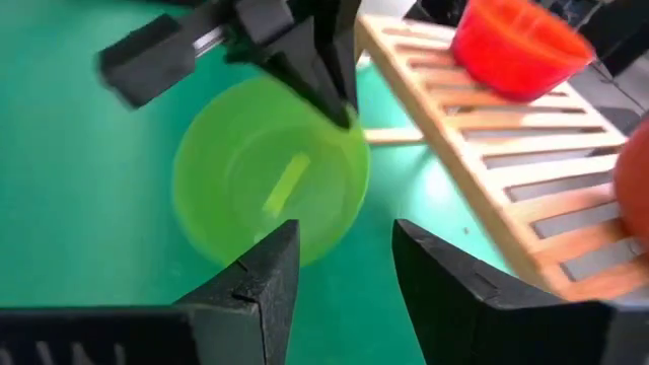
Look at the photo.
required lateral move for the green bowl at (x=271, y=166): left
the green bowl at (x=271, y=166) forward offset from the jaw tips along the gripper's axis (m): 0.11
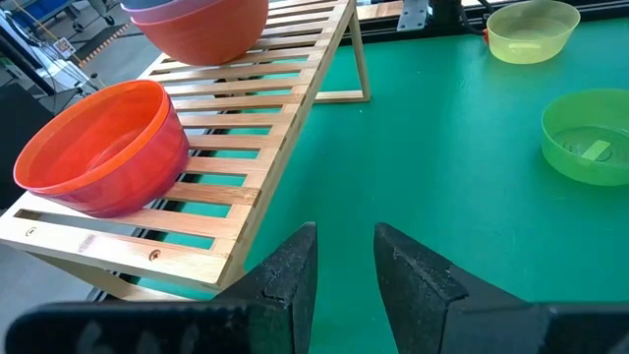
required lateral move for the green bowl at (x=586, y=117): right
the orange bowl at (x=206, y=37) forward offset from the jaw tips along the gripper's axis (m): 0.24
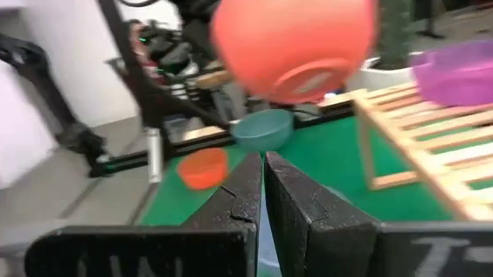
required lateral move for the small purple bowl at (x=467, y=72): right
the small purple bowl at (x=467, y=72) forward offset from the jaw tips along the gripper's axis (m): 0.20
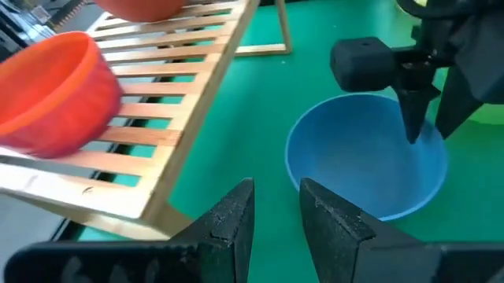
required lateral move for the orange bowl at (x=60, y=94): left
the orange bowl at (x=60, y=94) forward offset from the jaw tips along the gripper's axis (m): 0.08
